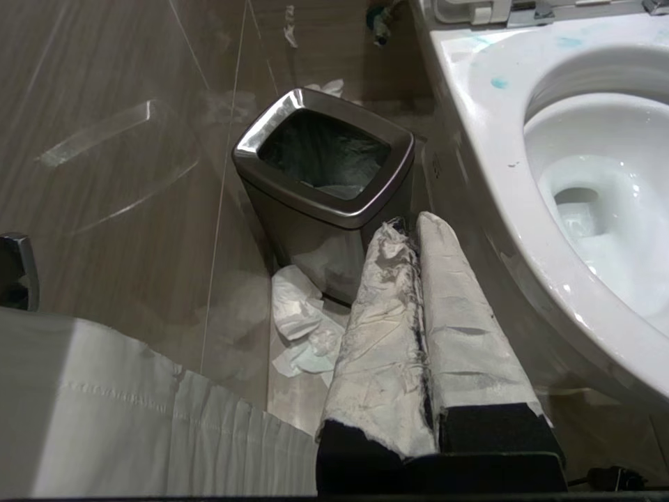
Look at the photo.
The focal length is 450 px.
(1) For this image, determine the depth of the toilet bowl seen at (619, 349). Measure in inches. Round it. Just the number.
Solution: 13
(2) Distance, the point at (202, 86) to the toilet bowl seen at (619, 349)? Measure in inches. Round it. Just the number.
Solution: 23
(3) Let me know the depth of the point at (120, 322). Measure in inches. Round it. Just the number.
Solution: 14
(4) How far off is the point at (656, 298) from whoever took this picture? Measure in inches. Round it. Just the number.
Solution: 20
(5) Distance, the point at (578, 171) to the point at (120, 322)? Measure in inches. Round it. Just the number.
Solution: 23
(6) Q: distance between the point at (626, 343) and the point at (118, 405)? Measure in inches. Round it. Just the number.
Solution: 14
